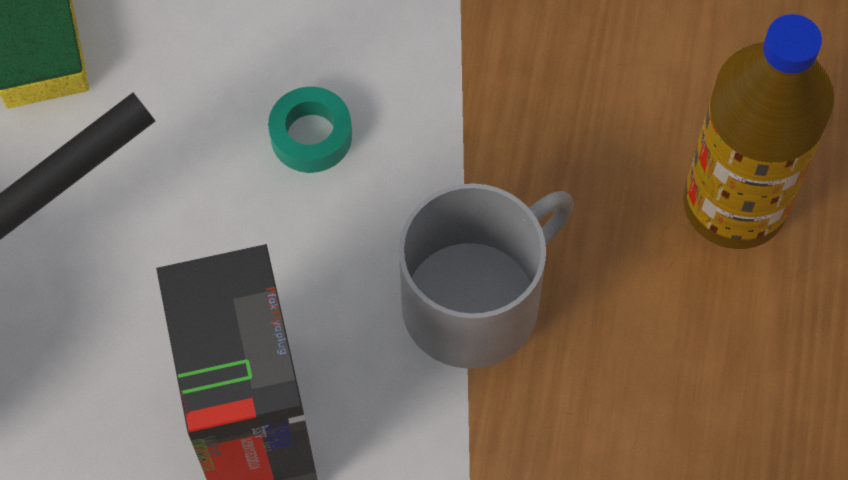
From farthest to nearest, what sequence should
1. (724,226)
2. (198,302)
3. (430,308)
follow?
(724,226), (430,308), (198,302)

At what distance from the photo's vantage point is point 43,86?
118.2 cm

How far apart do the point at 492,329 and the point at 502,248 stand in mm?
94

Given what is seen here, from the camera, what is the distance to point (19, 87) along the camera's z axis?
1176 mm

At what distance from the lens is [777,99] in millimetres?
1002

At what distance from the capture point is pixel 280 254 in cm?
115.4

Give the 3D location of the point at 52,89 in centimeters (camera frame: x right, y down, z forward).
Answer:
(-24.6, -10.0, 118.8)

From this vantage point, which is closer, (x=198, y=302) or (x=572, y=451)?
(x=198, y=302)

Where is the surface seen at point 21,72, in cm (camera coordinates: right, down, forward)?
(-26.4, -11.0, 117.2)

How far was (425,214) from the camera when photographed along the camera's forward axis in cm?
108.5

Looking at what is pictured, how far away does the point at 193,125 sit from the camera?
3.912 feet

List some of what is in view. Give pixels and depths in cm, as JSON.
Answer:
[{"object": "bottle", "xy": [759, 136], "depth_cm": 101.9}, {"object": "box", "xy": [236, 367], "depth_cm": 95.9}]

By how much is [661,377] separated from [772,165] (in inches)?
6.27

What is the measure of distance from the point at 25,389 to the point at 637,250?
15.65 inches

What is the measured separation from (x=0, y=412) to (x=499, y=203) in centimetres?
33.5

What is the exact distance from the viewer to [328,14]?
1.227m

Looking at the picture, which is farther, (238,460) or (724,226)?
(724,226)

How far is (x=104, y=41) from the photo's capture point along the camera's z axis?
121.9cm
